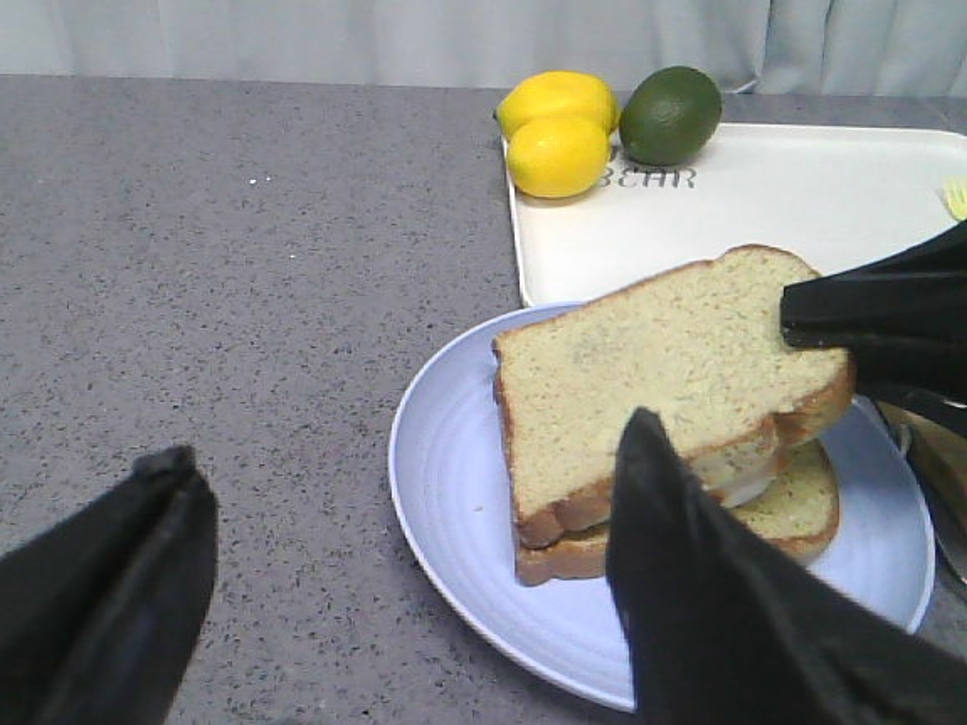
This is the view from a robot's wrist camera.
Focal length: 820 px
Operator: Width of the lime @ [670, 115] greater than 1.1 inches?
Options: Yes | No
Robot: Yes
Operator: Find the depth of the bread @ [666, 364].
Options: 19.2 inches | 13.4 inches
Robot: 13.4 inches
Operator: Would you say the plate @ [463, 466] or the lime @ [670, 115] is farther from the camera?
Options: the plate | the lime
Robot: the lime
